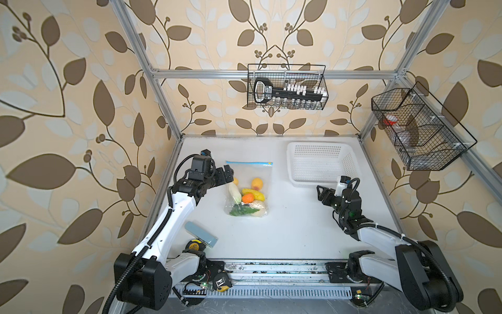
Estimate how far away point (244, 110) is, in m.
1.110
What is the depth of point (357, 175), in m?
0.921
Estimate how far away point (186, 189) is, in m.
0.549
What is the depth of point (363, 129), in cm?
121.2
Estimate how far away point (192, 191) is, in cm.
54.3
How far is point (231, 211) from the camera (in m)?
0.880
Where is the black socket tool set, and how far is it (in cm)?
(264, 91), 85.6 cm
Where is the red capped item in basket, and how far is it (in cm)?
(392, 119), 82.0 cm
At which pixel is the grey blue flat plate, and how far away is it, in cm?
(198, 232), 85.4 cm
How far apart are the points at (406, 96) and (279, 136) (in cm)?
67.7
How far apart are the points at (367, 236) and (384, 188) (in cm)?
58.7
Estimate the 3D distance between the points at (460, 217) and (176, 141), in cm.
141.3
